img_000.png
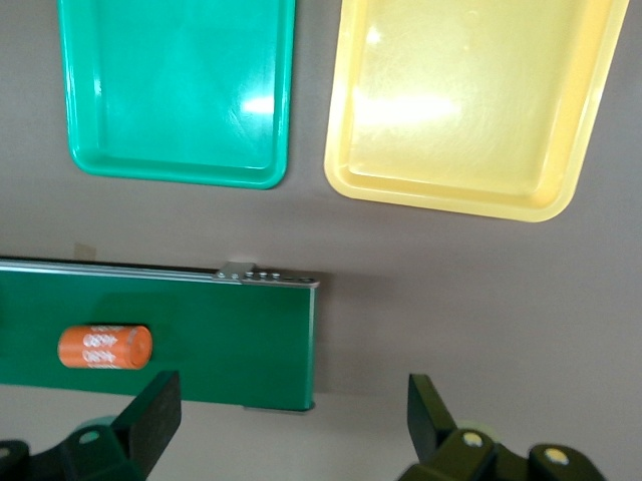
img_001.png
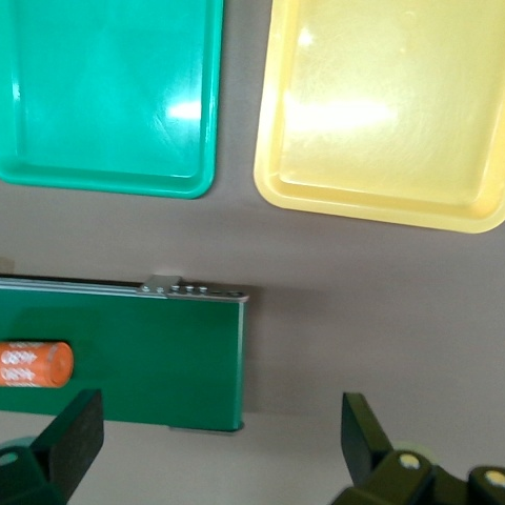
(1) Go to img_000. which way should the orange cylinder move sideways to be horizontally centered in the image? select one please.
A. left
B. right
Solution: B. right
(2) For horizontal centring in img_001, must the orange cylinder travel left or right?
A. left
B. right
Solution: B. right
